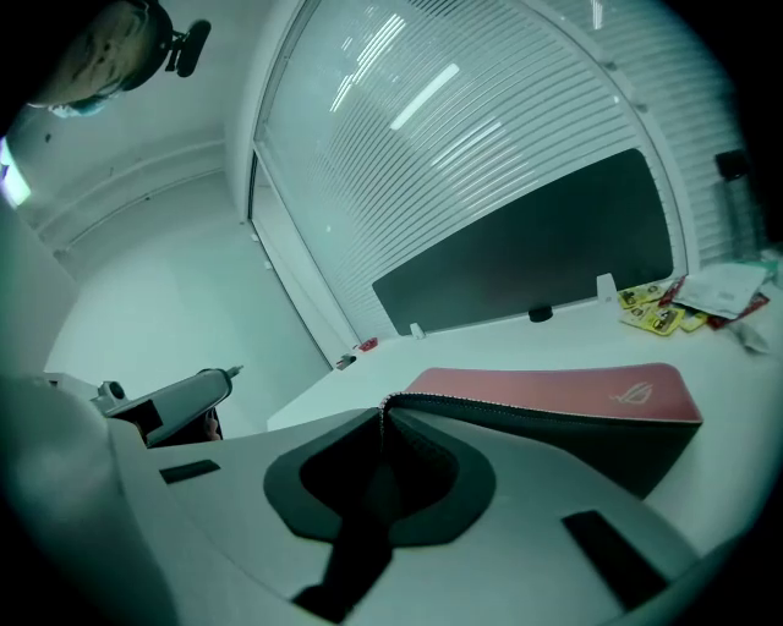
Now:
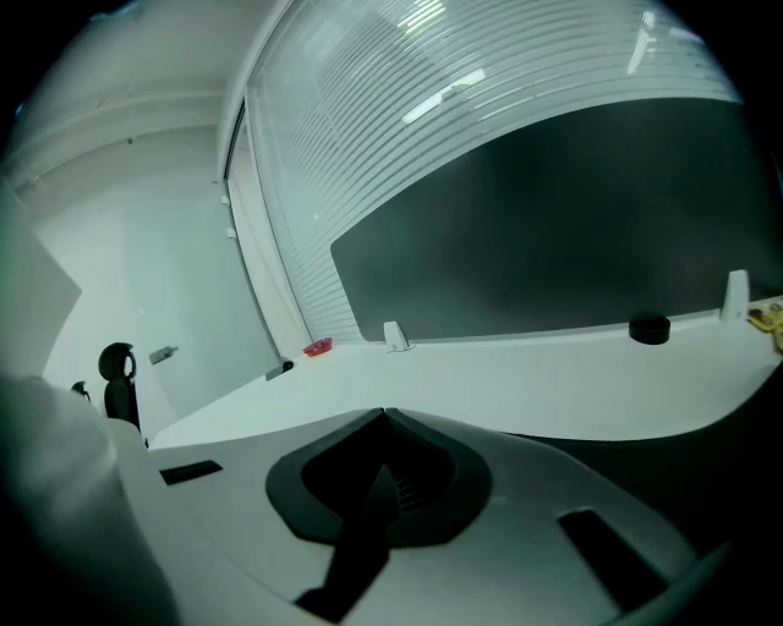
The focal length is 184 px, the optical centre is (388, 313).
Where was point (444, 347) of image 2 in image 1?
[442, 332]
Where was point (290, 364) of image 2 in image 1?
[354, 358]
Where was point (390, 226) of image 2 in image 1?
[404, 275]
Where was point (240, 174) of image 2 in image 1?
[261, 211]
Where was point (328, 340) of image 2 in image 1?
[374, 339]
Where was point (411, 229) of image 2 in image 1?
[415, 276]
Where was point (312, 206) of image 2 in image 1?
[350, 254]
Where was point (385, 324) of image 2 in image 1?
[411, 325]
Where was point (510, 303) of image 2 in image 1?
[466, 308]
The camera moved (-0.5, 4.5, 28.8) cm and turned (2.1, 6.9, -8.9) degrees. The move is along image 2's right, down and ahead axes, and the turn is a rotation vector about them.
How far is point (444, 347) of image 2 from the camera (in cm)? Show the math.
In image 1: (442, 332)
Lens distortion: small
Corrected for the turn = (442, 332) rotated by (-2.1, -6.9, 8.9) degrees = (415, 345)
Parallax in x = 415 - 444 = -29 px
Pixels from centre = 415 - 388 = 27 px
Depth = (focal length × move right - pixels from centre × move ahead) / parallax = (184 × (-0.5) - 27 × 28.8) / (-29) = (-92 - 777.6) / (-29) = -869.6 / (-29) = 30.0 cm
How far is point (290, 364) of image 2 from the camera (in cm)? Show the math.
In image 1: (354, 358)
Lens distortion: too large to triangulate
Estimated depth ≈ 46.6 cm
